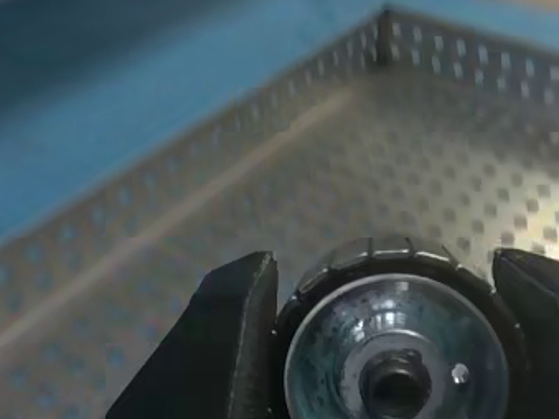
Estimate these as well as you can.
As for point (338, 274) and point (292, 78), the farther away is point (292, 78).
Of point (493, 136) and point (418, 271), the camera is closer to point (418, 271).
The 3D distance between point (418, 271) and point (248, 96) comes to 284 millimetres.
